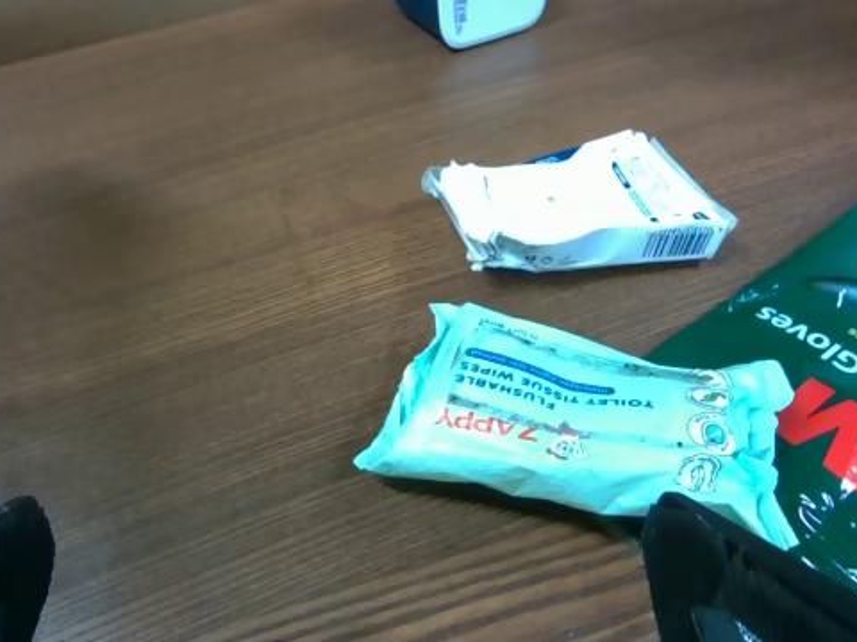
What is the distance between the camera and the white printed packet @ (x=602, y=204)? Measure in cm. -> About 26.8 centimetres from the camera.
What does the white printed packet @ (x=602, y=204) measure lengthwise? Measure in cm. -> I'd guess 11.8 centimetres.
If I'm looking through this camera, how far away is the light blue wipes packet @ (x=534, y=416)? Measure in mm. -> Roughly 181 millimetres.
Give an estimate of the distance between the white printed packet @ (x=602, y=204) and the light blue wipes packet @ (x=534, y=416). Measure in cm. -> Around 13.5 centimetres.
